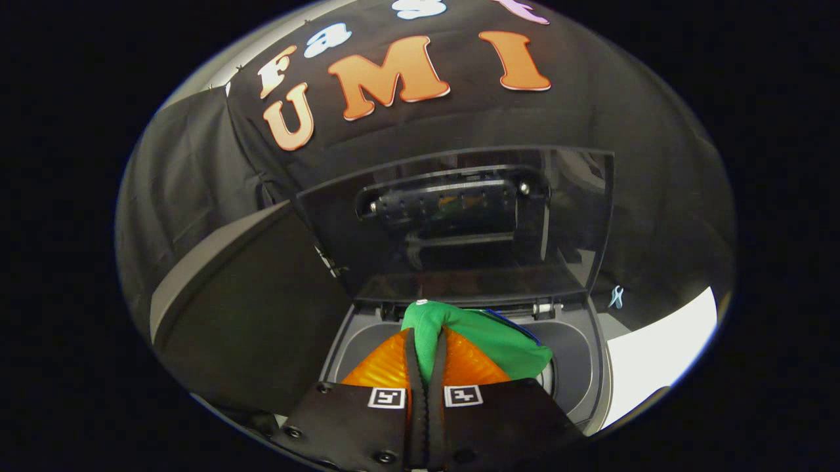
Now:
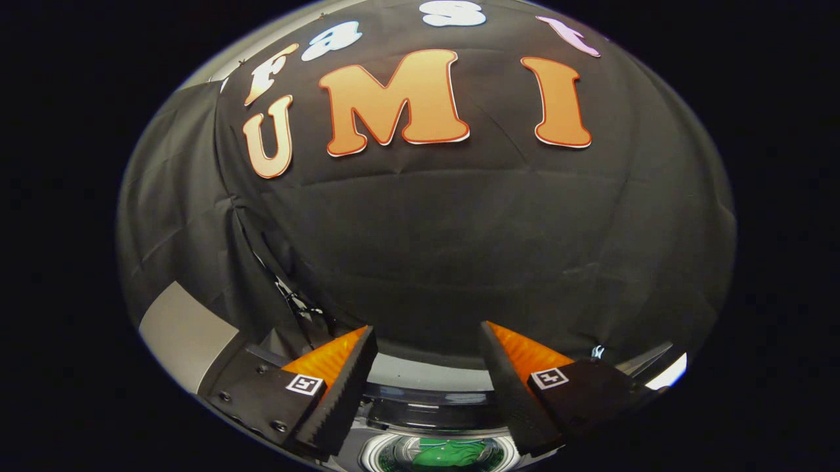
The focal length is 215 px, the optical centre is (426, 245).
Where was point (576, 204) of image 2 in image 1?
[550, 132]
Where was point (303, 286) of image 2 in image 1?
[330, 245]
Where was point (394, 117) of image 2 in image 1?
[391, 86]
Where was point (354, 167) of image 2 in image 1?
[366, 125]
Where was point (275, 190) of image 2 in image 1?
[301, 158]
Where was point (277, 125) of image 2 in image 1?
[297, 107]
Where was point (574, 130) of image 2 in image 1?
[534, 78]
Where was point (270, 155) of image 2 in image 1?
[293, 130]
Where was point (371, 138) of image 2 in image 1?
[377, 102]
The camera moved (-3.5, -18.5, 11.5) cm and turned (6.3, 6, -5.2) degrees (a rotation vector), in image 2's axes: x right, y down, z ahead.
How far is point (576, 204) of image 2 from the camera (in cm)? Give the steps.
In image 1: (550, 132)
Lens distortion: too large to triangulate
Depth by eye ≈ 46.0 cm
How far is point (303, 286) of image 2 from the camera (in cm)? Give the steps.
In image 1: (330, 245)
Lens distortion: too large to triangulate
Depth by eye ≈ 102.8 cm
